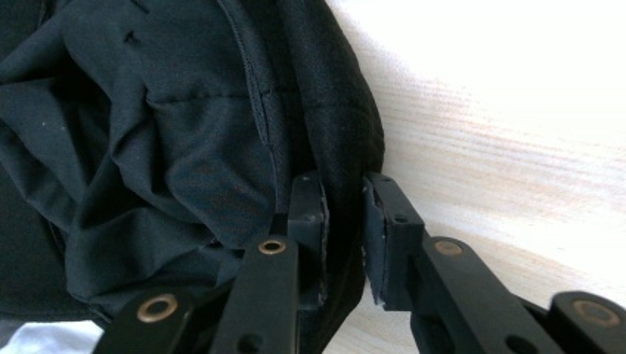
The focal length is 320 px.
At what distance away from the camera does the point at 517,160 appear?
4.65 inches

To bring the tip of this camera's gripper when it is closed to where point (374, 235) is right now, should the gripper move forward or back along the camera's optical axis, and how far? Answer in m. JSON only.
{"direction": "back", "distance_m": 0.029}

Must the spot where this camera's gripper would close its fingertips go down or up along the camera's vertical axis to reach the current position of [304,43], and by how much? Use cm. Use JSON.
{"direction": "up", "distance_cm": 4.4}

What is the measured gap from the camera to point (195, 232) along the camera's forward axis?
145 mm

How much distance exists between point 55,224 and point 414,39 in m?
0.213

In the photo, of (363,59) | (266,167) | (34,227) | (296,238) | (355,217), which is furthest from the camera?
(34,227)

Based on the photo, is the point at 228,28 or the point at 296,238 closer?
the point at 296,238

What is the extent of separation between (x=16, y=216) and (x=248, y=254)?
19.8 centimetres

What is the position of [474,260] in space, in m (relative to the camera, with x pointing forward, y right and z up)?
(0.068, 0.034, -0.018)

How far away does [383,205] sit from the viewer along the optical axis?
0.082 metres

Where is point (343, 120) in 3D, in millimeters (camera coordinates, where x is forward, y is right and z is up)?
(91, 9, 16)

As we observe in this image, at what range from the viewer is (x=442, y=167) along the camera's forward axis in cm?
13.0

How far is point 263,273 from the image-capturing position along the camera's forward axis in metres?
0.063

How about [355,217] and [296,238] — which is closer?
[296,238]

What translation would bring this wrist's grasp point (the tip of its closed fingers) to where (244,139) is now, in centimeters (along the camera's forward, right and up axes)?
(1.0, -3.5, 2.1)

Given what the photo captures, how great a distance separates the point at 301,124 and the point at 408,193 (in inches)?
2.60

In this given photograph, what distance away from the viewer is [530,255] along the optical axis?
12.0 cm

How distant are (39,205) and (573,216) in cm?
25.5

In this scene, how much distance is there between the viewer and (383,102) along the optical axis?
0.138 metres

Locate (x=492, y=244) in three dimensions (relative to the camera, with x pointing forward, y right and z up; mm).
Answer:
(125, 70, -26)

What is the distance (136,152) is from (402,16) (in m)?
0.121

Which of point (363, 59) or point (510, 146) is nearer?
point (510, 146)

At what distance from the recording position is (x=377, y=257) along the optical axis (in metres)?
0.082

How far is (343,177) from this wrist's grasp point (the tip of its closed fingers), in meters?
0.020

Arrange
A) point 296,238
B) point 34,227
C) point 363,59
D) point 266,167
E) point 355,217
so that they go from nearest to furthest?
point 296,238
point 355,217
point 266,167
point 363,59
point 34,227

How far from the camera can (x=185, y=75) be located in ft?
0.389

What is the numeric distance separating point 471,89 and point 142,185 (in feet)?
0.449
